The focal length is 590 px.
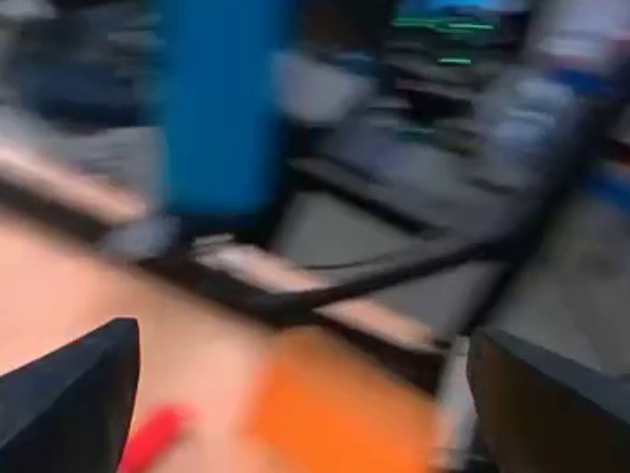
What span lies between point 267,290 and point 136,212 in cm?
23.5

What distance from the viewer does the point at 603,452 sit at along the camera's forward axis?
78 millimetres

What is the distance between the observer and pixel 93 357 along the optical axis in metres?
0.087

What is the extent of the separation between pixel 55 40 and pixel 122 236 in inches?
73.53

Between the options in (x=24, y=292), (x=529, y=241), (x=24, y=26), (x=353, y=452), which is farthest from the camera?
(x=24, y=26)

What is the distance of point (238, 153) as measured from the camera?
0.133 meters

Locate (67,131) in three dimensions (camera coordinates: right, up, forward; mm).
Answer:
(-891, 378, 2041)

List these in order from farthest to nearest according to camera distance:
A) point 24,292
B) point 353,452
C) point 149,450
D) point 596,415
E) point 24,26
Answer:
point 24,26, point 24,292, point 353,452, point 149,450, point 596,415

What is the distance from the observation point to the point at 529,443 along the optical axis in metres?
0.095

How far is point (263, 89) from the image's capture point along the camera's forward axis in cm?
12.7

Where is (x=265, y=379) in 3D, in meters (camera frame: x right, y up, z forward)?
(-0.049, -0.137, 0.556)

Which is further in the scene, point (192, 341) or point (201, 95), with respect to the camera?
point (192, 341)

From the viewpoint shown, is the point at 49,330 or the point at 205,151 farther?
the point at 49,330

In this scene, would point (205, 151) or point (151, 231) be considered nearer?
point (205, 151)

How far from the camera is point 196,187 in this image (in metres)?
0.137

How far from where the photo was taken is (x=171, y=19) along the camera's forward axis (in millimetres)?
122

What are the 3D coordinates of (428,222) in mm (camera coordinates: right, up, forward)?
(218, 27, 1179)

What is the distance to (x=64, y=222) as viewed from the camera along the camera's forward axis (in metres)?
0.737

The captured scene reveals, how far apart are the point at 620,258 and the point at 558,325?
0.855m

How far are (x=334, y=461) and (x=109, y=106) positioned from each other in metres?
1.893

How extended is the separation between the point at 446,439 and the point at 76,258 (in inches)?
18.74

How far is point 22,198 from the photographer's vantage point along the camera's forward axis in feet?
2.433

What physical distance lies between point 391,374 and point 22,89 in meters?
1.801
